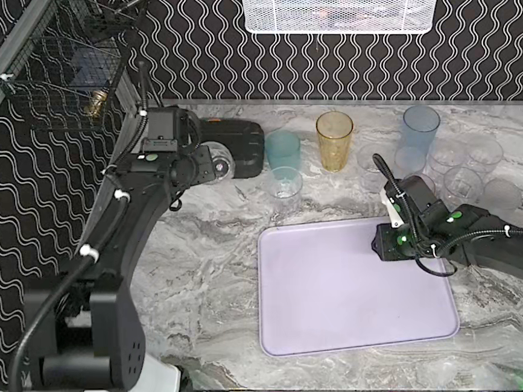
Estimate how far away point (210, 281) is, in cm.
91.4
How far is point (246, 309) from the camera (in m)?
0.880
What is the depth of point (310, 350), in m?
0.819
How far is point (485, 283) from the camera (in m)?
0.913
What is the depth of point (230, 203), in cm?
103.2
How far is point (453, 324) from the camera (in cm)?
86.0
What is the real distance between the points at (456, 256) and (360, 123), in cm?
61.4
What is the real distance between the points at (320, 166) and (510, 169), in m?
0.461
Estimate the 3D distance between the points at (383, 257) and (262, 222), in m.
0.325
